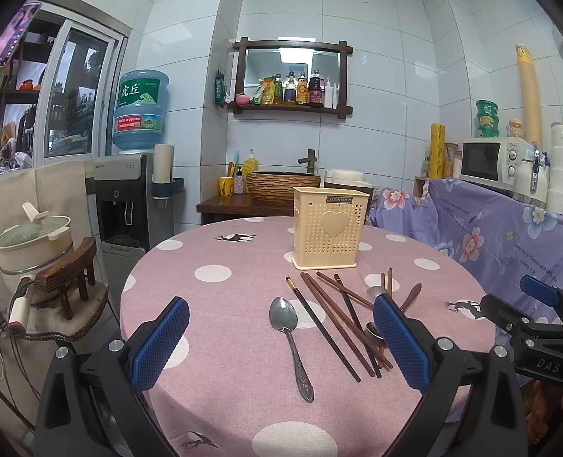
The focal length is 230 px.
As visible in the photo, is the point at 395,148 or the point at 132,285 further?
the point at 395,148

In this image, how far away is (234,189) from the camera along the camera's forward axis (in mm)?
1328

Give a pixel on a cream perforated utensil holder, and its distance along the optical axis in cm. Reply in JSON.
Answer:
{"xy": [330, 228], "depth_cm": 42.6}

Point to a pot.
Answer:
(31, 243)

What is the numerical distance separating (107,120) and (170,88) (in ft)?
1.244

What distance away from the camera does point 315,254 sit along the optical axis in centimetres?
44.2

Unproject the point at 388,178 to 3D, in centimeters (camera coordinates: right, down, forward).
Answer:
(71.7, -33.9, 138.8)

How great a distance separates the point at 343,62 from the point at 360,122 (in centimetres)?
43.5

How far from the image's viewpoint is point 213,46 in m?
0.884

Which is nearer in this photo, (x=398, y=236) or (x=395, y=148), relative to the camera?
(x=398, y=236)

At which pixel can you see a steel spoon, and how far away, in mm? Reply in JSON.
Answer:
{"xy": [290, 339], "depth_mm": 254}

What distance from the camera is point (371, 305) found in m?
0.316

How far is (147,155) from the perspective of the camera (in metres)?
0.801

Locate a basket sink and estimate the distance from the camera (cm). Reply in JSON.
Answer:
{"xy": [281, 190], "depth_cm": 102.9}

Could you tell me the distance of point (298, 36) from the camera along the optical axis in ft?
3.748

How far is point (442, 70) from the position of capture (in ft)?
3.409

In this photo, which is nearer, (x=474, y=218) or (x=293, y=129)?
(x=474, y=218)

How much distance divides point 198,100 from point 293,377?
116.7 centimetres

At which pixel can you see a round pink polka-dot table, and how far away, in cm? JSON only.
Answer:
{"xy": [221, 392], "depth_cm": 17.4}

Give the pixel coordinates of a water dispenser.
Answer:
(132, 198)

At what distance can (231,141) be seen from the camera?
138.6 centimetres

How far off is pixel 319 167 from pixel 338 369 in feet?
4.341

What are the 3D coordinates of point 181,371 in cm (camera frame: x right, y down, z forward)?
(-10.6, 15.0, 18.9)
